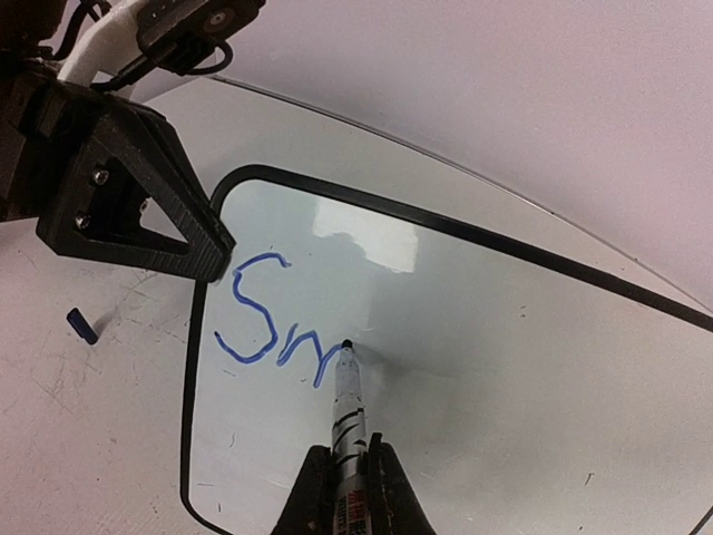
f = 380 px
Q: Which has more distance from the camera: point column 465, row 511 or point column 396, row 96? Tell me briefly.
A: Point column 396, row 96 is further.
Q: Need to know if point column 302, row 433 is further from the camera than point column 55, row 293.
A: No.
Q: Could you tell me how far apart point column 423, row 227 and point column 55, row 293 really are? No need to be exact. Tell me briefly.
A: It comes to 37 centimeters.
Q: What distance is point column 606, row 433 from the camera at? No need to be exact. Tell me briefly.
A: Depth: 12 centimeters.
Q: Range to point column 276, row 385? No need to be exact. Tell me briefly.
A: It's about 16 centimeters away.
